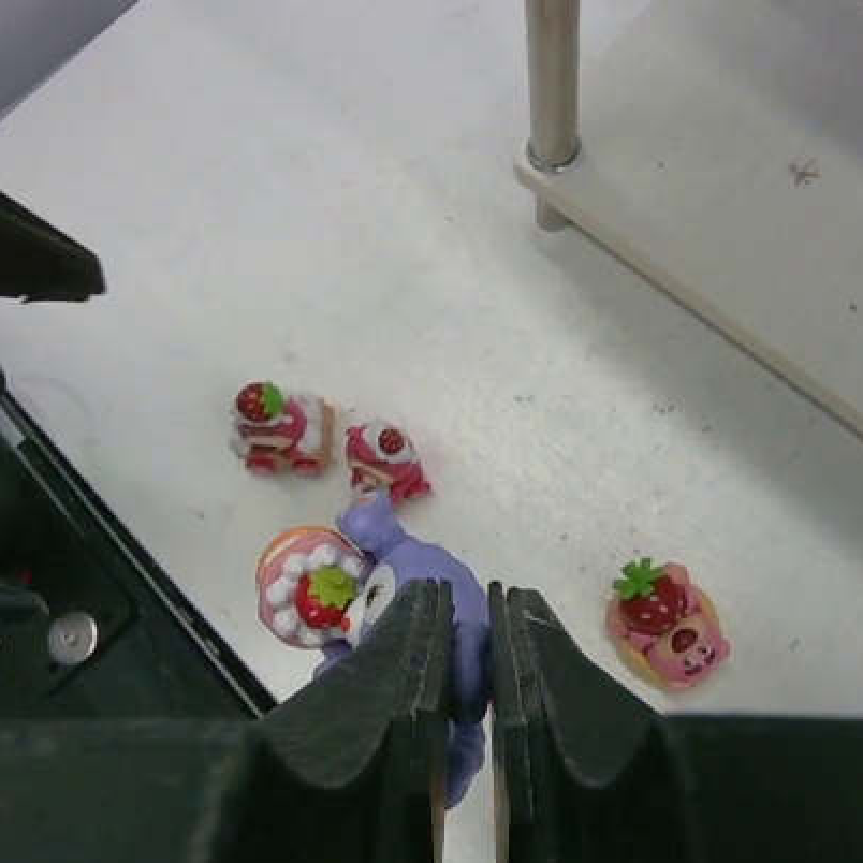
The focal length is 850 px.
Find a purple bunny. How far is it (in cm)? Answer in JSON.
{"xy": [400, 554], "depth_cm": 17.9}
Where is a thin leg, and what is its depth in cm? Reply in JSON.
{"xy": [552, 26], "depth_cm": 35.0}
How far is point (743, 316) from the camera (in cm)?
41.8
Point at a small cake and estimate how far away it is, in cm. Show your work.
Position in the image: (662, 619)
Edges: (633, 564), (693, 683)
Span in the image = √((693 - 633)² + (683 - 564)²) = 133 px
Actual span ≈ 6.6 cm
Depth = focal length · actual span / span in the image = 850 · 6.6 / 133 = 42.2 cm
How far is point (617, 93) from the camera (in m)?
0.458
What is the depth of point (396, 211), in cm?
52.8
